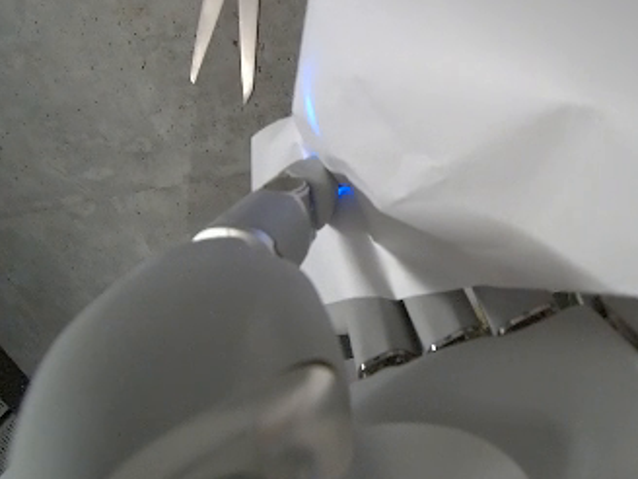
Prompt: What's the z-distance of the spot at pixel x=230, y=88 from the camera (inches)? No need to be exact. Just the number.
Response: 34

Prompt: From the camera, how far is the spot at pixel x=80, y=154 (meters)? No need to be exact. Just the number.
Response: 1.02

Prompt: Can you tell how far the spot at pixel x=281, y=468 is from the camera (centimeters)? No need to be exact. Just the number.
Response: 5

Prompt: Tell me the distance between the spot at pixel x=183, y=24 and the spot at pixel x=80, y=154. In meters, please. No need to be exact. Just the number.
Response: 0.37

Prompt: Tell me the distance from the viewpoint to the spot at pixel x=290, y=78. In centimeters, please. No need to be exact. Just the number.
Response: 83

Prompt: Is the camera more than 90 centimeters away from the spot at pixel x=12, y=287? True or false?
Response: True

